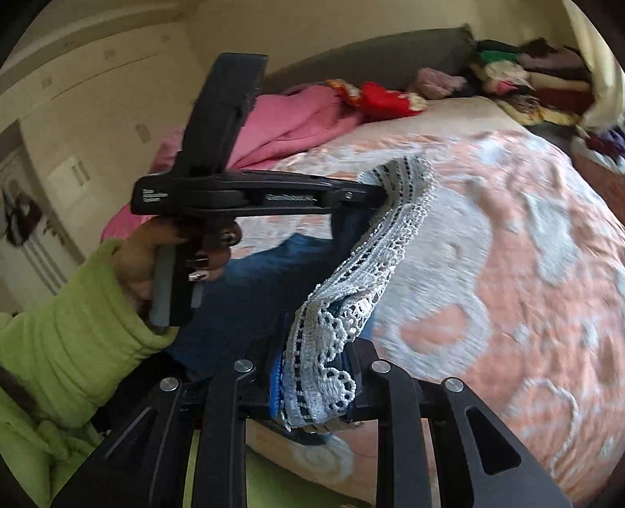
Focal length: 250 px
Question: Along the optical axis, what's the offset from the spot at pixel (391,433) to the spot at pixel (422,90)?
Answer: 121.1 cm

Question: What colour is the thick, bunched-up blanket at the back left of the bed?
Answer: Bright pink

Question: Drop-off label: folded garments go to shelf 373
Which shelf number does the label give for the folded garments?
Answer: Shelf 373

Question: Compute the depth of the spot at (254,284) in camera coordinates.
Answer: 31.1 cm

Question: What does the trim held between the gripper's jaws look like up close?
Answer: It is a white, lacy trim with openwork holes and a scalloped edge.

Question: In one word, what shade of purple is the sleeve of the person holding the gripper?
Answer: Green

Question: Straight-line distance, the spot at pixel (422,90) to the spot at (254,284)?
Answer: 170.2 cm

